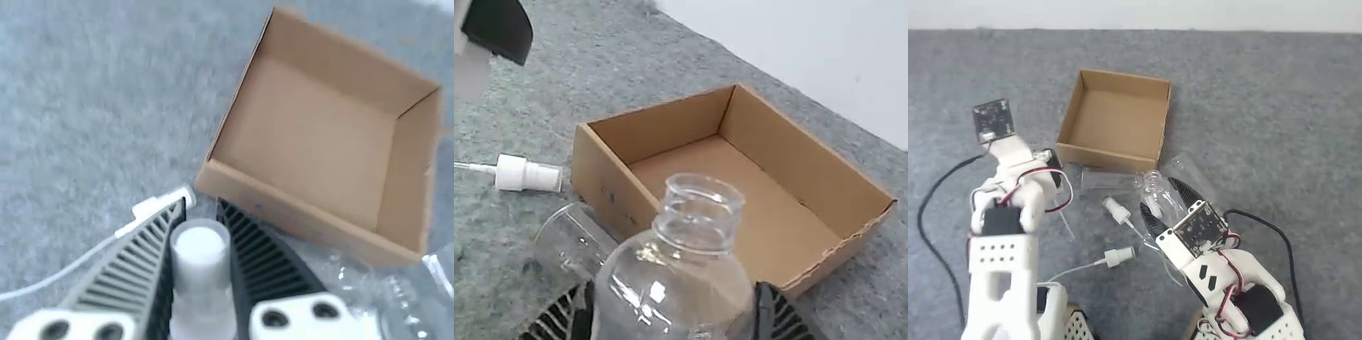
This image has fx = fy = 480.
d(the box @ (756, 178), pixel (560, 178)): 0.153 meters
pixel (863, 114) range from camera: 0.486 meters
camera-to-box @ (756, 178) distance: 0.386 meters
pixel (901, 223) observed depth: 0.386 meters
